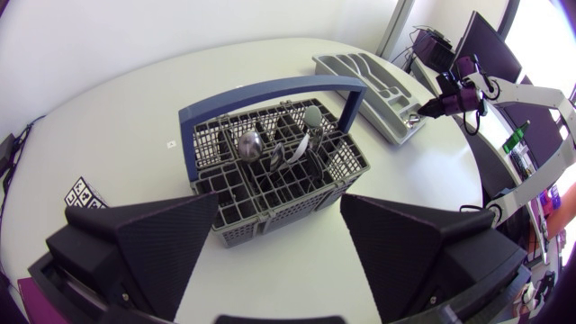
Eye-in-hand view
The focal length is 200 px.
The width across the spoon located at (249, 144) works out to 27 mm.
Of the pale-headed utensil located at (311, 117) and the spoon located at (249, 144), the one farther from the camera is the pale-headed utensil.
Looking through the camera, the blue handle arch located at (270, 90) is about 170 mm away.
